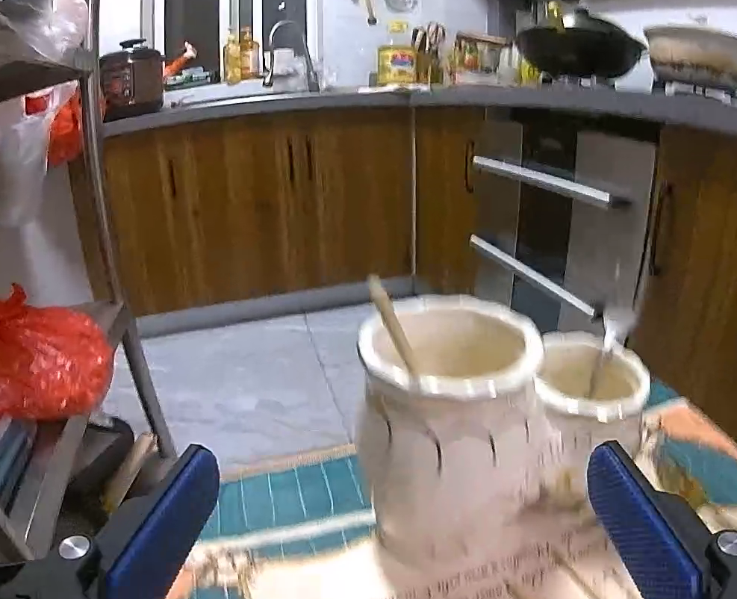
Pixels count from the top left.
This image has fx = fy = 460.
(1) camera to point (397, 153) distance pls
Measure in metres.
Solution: 1.547 m
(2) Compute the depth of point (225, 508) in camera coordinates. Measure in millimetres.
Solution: 266 mm
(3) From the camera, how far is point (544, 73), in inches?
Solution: 42.4 in
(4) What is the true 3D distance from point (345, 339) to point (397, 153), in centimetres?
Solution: 66.4 cm
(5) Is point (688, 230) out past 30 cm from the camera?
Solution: yes
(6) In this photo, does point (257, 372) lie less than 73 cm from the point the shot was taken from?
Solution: no
